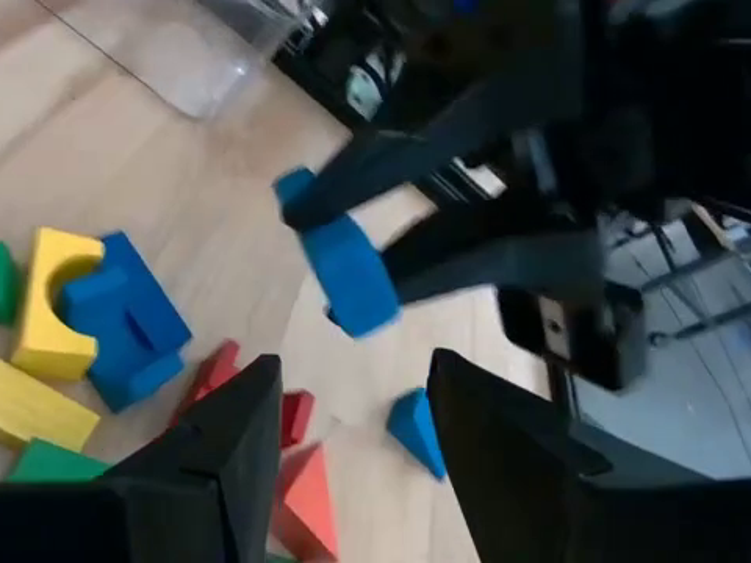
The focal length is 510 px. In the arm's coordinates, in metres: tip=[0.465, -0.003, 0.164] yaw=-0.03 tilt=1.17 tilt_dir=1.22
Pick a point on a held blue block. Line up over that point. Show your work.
Held blue block: at (341, 274)
Spot straight below the gripper: (98, 532)
Gap right in the image: about -0.002 m
Gap up in the image: about 0.028 m
Image right, in the arm's axes = (cos(yaw), sin(yaw)) = (cos(-0.03), sin(-0.03)) = (1.000, -0.030)
Image up, in the arm's axes = (-sin(yaw), cos(yaw)) = (0.030, 1.000)
Move = gap right * image right + gap up * image up = -0.002 * (1.000, -0.030) + 0.028 * (0.030, 1.000) = (-0.001, 0.028) m
Goal = tip + move = (0.465, -0.003) + (-0.001, 0.028) = (0.464, 0.025) m
Distance to move = sqrt((-0.001)^2 + 0.028^2) = 0.028 m
Lined up before moving (within 0.02 m)? 0.028 >= 0.02, so no
